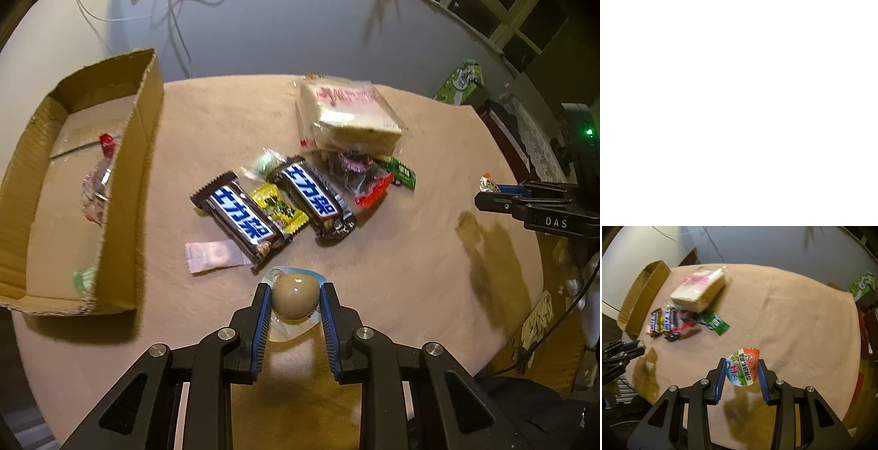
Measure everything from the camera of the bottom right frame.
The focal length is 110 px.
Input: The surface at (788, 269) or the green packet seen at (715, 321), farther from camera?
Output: The surface at (788, 269)
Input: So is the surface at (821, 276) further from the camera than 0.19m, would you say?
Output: Yes
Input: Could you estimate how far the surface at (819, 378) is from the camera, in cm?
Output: 15.1cm
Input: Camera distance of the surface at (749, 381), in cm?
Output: 10.7cm
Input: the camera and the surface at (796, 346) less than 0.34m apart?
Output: Yes
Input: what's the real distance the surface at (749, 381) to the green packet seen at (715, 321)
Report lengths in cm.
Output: 12.4cm
